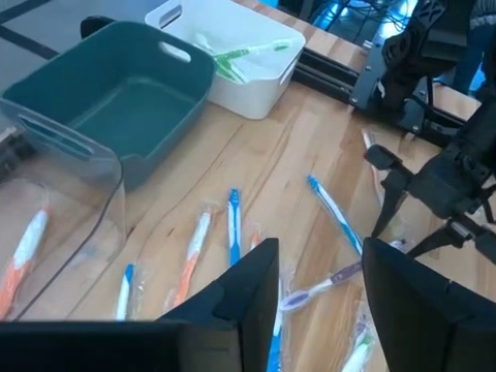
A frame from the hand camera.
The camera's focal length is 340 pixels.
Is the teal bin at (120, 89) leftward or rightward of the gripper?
Left.
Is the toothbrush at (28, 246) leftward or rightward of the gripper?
Left.
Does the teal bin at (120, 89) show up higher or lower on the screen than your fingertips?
Higher.
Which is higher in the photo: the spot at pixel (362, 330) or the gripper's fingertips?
The gripper's fingertips.
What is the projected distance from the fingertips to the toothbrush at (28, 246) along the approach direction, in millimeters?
172mm.
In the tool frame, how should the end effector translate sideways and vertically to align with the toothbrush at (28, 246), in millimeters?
Left: 258mm, down: 99mm.
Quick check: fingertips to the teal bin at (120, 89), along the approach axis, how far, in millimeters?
372mm.
